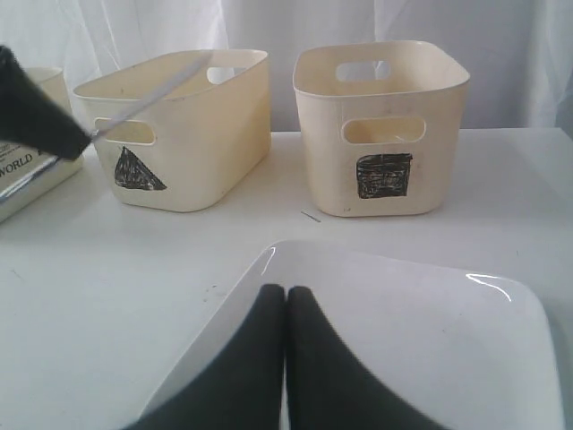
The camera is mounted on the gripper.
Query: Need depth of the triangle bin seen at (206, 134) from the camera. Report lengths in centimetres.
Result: Around 48.1 cm.
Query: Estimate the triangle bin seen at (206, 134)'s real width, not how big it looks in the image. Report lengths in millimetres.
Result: Roughly 231 mm.
